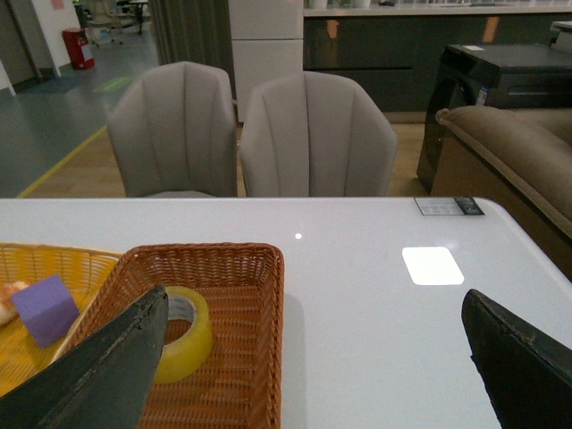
Q: To aim at the tape, where should the TCP go, across and up or down, in centimeters?
A: 12.2 centimetres left and 27.0 centimetres down, roughly.
Q: how far till the fingertips are even with the tape
Report lengths in centimeters.
A: I'd say 20.2 centimetres.
